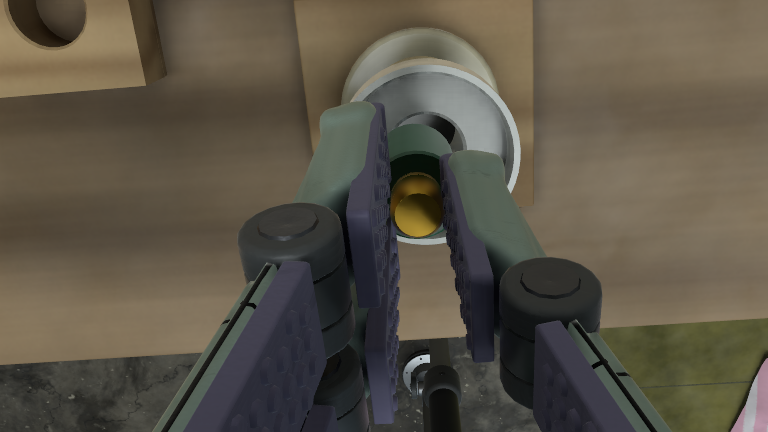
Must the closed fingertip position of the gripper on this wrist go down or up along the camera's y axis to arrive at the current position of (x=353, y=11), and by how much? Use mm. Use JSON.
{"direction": "up", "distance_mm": 80}

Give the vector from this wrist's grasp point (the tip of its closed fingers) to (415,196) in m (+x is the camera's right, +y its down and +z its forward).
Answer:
(-0.001, -0.007, 0.008)

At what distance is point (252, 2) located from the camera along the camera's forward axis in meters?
0.252

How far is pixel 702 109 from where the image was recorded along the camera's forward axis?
0.262m

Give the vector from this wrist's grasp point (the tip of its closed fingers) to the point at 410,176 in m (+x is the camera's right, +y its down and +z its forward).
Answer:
(-0.001, -0.012, 0.016)

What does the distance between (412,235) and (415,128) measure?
4.1cm

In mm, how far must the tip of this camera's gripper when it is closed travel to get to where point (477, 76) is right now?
71

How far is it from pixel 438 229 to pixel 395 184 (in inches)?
0.62

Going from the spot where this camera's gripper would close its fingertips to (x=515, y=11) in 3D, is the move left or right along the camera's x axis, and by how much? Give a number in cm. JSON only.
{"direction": "right", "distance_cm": 4.2}

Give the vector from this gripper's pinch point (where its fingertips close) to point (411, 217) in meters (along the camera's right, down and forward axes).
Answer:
(-0.001, -0.003, 0.009)

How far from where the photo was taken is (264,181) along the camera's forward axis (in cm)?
27.8

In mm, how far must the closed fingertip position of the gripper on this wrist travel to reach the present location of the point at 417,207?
10

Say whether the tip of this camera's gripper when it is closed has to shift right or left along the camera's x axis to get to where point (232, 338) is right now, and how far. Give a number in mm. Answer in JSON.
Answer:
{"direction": "left", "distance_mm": 24}

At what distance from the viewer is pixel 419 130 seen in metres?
0.171

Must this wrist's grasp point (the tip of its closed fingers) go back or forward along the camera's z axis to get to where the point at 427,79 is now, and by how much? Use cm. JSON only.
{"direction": "forward", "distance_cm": 5.7}

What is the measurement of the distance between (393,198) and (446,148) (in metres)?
0.030

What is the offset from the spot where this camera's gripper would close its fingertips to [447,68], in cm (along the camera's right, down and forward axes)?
(1.0, -4.4, 4.8)

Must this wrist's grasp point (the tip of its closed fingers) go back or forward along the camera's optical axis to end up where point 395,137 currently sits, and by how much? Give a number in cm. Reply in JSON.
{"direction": "forward", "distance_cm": 3.6}

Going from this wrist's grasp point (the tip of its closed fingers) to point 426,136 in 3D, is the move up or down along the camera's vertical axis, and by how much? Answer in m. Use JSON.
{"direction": "up", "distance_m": 0.023}

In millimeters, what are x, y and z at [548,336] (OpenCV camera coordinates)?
(22, 16, 88)
